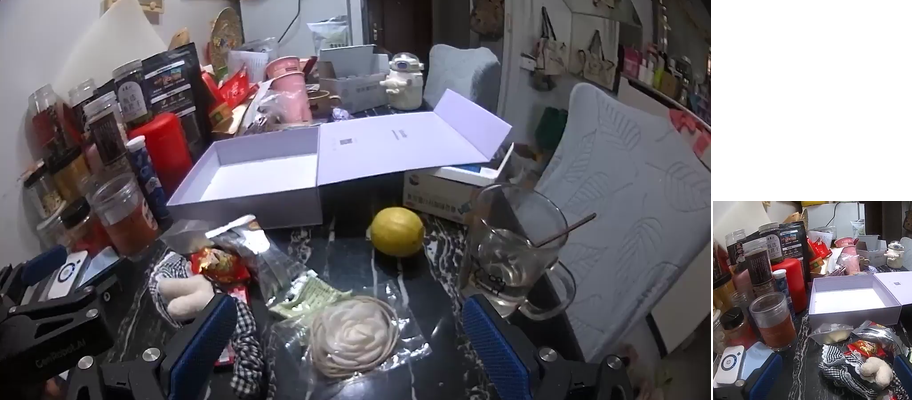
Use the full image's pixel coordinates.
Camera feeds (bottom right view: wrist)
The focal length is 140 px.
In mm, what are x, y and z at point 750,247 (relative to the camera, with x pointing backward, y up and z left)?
(-260, 116, 140)

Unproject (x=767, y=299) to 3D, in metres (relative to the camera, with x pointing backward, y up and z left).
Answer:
(-0.307, 0.004, 0.106)

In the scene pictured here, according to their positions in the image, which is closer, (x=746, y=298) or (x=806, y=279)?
(x=746, y=298)

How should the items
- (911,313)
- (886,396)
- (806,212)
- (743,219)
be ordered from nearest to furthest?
(886,396), (911,313), (743,219), (806,212)

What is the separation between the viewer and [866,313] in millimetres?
287

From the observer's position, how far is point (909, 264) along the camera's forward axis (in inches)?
27.37

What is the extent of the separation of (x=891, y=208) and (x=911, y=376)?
3947 millimetres

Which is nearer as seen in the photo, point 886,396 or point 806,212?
point 886,396

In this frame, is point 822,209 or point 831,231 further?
point 822,209

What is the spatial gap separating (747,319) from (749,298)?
0.054 metres

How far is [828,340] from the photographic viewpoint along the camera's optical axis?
27.7cm

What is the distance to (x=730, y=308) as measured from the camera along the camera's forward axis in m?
0.311

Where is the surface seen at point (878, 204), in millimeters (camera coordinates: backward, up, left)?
(-2807, 2828, -1676)

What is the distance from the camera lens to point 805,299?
0.424 metres

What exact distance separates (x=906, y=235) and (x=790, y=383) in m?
3.038

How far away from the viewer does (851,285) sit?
0.486 metres

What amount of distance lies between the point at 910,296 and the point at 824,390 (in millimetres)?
309

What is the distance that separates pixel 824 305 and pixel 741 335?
0.859ft

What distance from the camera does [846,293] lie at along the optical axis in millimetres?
468

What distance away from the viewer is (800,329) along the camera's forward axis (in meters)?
0.349

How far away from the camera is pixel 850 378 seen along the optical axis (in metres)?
0.156

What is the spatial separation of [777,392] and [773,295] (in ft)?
0.675

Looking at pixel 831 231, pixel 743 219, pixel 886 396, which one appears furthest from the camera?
pixel 831 231
